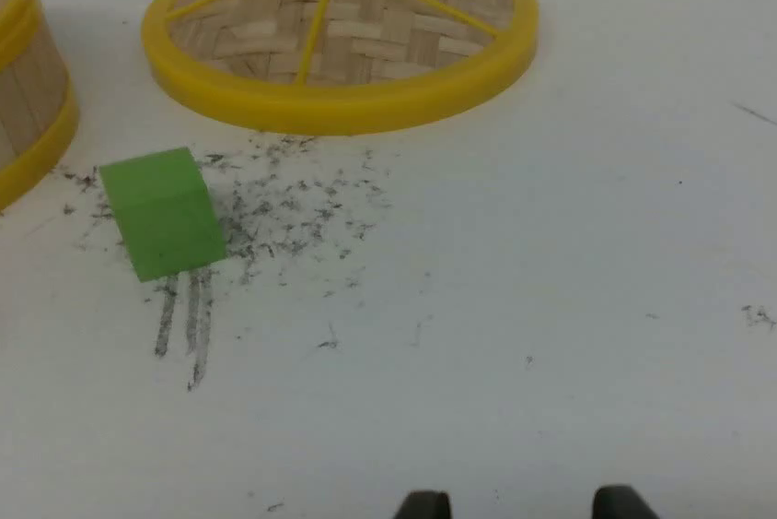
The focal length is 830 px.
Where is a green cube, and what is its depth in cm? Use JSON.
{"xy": [156, 187], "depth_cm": 32.3}
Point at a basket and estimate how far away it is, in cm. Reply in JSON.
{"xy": [295, 60], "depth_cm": 42.5}
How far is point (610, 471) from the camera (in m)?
0.27
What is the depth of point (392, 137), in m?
0.42
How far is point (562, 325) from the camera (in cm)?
31.9
